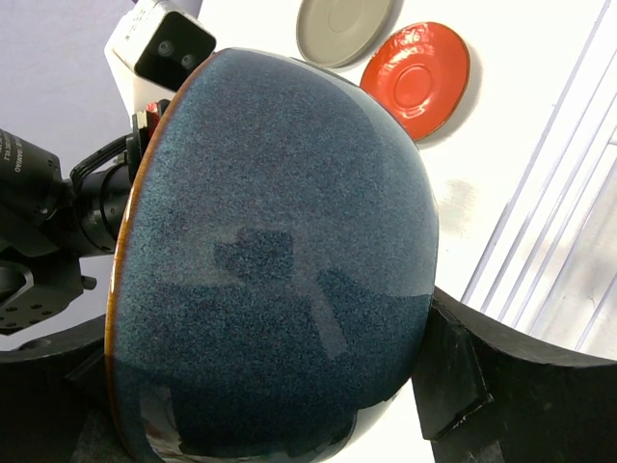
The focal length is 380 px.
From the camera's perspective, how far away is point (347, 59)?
432mm

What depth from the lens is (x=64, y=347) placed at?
7.1cm

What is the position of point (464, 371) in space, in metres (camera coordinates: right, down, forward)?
(0.032, 0.031, 0.081)

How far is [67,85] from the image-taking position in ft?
2.048

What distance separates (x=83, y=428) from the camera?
2.77 inches

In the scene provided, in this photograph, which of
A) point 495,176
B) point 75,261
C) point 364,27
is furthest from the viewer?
point 364,27

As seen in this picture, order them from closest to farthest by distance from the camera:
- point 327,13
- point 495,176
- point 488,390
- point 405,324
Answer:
1. point 488,390
2. point 405,324
3. point 495,176
4. point 327,13

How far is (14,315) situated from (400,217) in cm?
28.6

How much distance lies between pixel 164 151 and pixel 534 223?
1.016 feet

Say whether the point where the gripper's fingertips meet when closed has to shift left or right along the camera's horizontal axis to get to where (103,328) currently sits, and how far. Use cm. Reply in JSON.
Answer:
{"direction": "left", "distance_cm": 4.3}

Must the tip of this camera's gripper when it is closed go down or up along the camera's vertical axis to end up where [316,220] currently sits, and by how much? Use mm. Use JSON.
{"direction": "up", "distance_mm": 20}

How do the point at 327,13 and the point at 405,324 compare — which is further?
the point at 327,13

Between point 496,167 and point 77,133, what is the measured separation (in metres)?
0.674

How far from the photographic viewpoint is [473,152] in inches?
13.44

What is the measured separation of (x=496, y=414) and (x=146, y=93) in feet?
0.730

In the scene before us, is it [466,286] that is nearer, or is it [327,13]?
[466,286]

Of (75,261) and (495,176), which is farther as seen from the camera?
(495,176)

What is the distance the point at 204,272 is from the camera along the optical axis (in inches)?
2.83

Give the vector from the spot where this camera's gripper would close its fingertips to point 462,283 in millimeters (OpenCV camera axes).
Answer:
(136, 29, 188)

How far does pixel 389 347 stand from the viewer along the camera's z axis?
0.090 m

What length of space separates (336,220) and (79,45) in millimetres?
729

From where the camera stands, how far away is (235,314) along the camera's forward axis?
0.073 m

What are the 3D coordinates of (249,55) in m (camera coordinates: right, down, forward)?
(-0.016, -0.043, 0.092)

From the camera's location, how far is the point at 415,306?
0.312 feet

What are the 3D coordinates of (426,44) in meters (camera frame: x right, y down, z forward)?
(0.107, -0.180, 0.365)

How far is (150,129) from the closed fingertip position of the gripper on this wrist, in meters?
0.118

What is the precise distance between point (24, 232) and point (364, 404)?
22.0cm
